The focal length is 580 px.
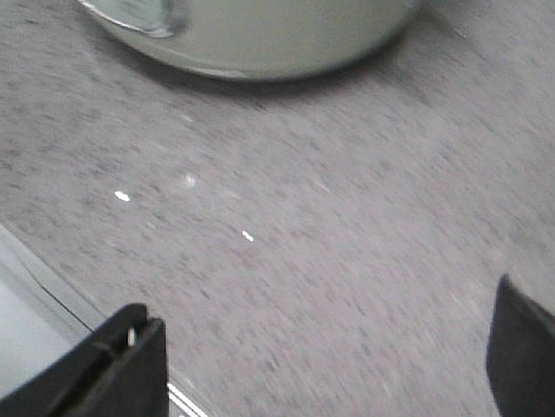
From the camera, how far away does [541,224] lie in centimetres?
33.8

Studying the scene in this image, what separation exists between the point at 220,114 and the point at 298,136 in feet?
0.165

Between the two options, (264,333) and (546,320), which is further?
(264,333)

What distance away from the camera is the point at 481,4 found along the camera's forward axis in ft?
1.399

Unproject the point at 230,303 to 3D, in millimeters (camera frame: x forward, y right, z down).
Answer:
(304, -24, 49)

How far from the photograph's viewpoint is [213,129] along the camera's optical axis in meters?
0.355

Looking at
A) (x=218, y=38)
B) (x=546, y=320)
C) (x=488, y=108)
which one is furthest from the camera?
(x=488, y=108)

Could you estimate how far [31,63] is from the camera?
14.52 inches

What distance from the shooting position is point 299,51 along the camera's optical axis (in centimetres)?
32.8

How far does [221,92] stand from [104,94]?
7.1cm

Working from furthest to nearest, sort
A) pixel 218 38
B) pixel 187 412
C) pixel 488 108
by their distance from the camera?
pixel 488 108
pixel 218 38
pixel 187 412

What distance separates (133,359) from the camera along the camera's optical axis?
0.332ft

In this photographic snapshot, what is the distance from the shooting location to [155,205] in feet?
1.077

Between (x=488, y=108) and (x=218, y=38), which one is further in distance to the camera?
(x=488, y=108)

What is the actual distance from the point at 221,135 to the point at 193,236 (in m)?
0.068

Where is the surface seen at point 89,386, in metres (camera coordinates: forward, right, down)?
(0.088, -0.027, 0.025)

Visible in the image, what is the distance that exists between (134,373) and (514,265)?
272 millimetres

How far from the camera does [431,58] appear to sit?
0.396 meters

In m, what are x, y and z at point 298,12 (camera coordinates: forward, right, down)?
(0.303, 0.011, -0.103)

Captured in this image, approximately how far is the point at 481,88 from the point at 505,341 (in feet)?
1.033

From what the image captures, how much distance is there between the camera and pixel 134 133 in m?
0.350

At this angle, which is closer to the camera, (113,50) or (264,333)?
(264,333)

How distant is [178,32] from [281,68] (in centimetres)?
6.2
